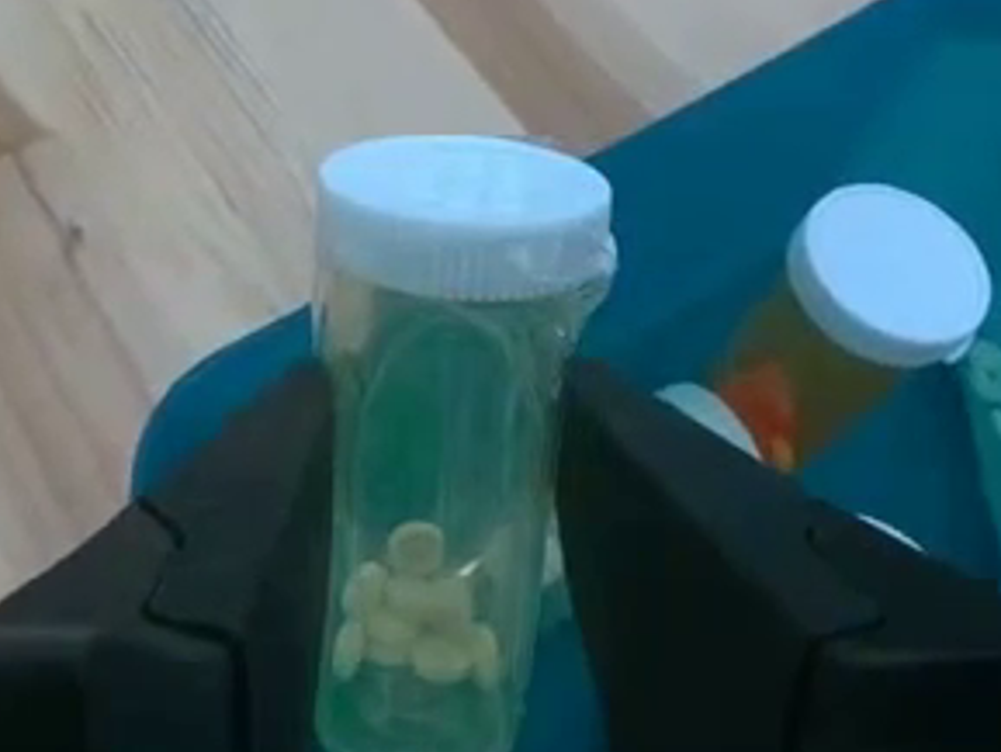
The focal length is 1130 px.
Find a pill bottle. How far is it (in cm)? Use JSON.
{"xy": [867, 313], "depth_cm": 15.0}
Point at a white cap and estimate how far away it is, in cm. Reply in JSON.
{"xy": [458, 216], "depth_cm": 9.4}
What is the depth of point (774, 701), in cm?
6.3
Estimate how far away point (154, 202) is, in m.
0.226
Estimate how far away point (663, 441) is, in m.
0.086
